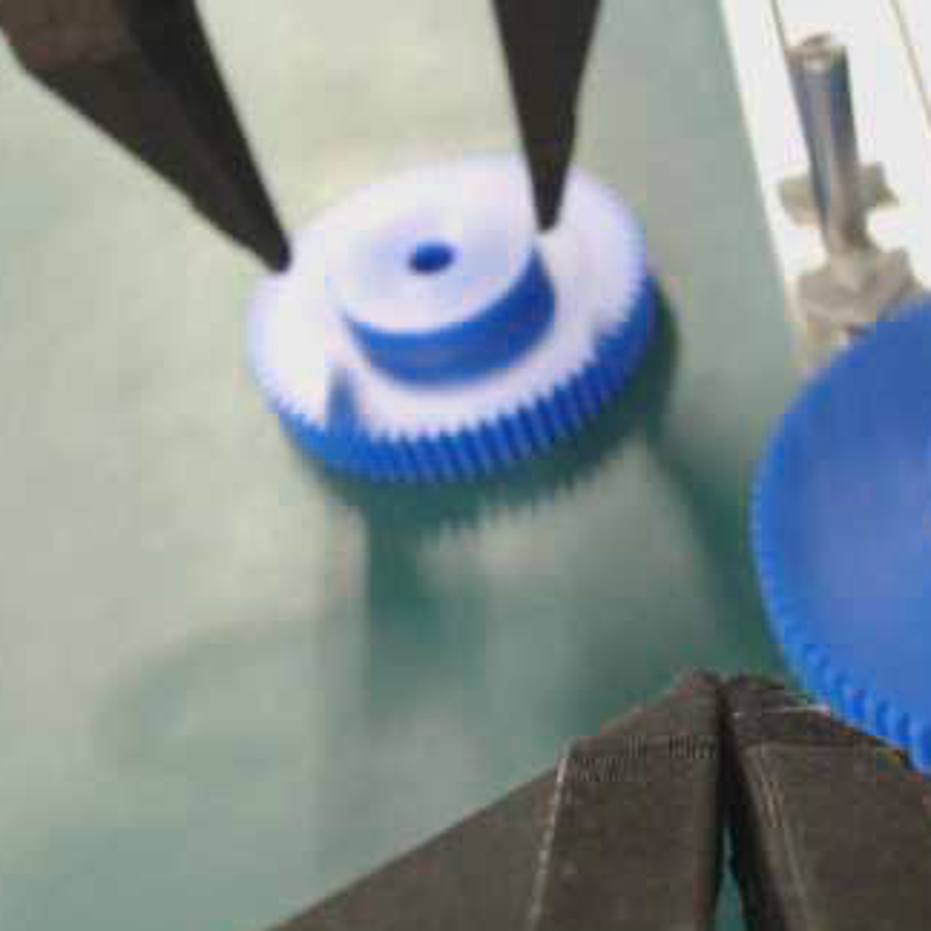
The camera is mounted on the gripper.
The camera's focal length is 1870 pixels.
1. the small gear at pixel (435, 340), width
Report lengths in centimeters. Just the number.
10.8
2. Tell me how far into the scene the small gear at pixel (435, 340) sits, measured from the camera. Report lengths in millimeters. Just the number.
474
